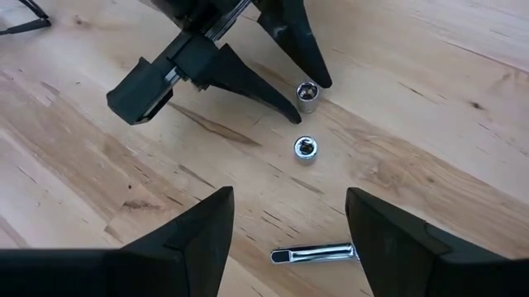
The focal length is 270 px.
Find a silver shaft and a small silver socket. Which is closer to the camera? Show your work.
Silver shaft: pixel (339, 252), depth ≈ 16.5 cm
Small silver socket: pixel (307, 91), depth ≈ 19.4 cm
Depths: 16.5 < 19.4
Answer: silver shaft
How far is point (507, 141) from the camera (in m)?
0.173
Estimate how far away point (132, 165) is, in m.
0.211
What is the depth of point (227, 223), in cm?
9.1
